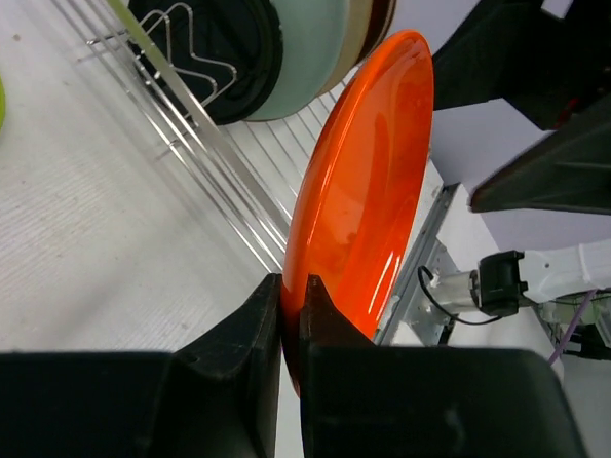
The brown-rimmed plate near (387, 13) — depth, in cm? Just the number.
42.0

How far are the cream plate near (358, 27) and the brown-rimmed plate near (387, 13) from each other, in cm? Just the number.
5.5

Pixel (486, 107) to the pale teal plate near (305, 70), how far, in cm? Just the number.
50.2

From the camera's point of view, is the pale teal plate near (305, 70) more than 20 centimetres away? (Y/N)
Y

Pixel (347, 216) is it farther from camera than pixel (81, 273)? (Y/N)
N

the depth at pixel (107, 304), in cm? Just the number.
33.2

